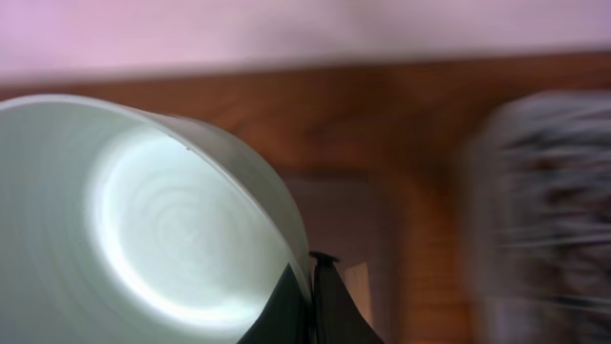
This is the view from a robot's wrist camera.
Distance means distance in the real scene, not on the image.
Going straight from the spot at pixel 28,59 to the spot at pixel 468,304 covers 0.636 metres.
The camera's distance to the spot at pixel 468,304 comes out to 0.320 metres.
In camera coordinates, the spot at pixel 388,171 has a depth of 0.377 metres.
